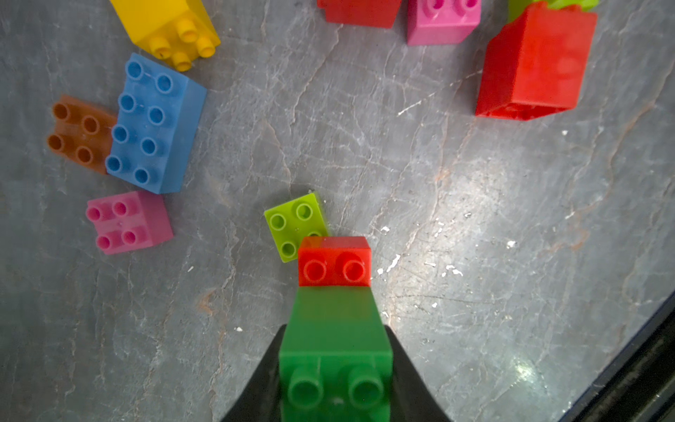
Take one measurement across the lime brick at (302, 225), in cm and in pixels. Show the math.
Real size ≈ 3.1 cm
Edges: (273, 237), (323, 218)
Size in the image = √((323 − 273)² + (237 − 218)²) = 53 px
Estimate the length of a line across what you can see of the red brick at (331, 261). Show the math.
Real size ≈ 3.1 cm
Edges: (298, 261), (371, 261)
Size in the image = 371 − 298 = 73 px
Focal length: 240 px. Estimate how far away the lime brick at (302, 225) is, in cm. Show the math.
Distance from the camera = focal length × real size ÷ size in the image = 240 × 3.1 ÷ 53 = 14.0 cm
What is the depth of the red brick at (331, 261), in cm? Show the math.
Distance from the camera = focal length × real size ÷ size in the image = 240 × 3.1 ÷ 73 = 10.2 cm
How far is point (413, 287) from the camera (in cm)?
16.4
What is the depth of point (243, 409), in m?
0.060
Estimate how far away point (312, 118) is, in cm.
14.7
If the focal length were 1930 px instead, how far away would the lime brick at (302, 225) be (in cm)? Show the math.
Distance from the camera = focal length × real size ÷ size in the image = 1930 × 3.1 ÷ 53 = 112.9 cm
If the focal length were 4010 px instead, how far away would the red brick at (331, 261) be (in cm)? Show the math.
Distance from the camera = focal length × real size ÷ size in the image = 4010 × 3.1 ÷ 73 = 170.3 cm
